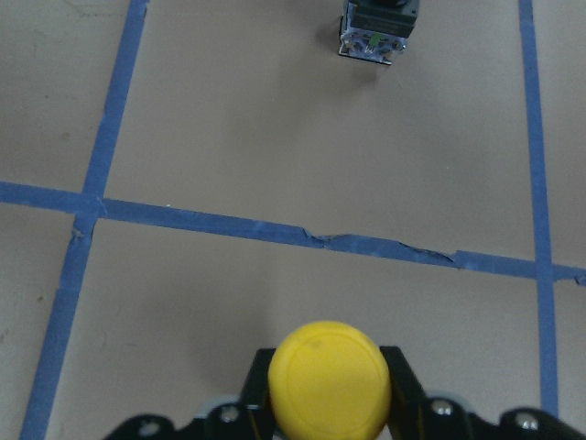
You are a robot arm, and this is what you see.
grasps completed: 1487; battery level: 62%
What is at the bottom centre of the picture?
It's a round yellow object held between black gripper fingers.
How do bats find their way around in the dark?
Many bats use echolocation, making high-pitched calls and listening for the echoes.
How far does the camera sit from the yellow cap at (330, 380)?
0.136 m.
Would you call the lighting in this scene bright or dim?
Dim
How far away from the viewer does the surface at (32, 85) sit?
0.213 m.
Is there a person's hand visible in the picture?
No, there isn't.
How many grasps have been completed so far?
1487 grasps
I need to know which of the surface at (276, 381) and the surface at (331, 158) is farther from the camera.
The surface at (331, 158).
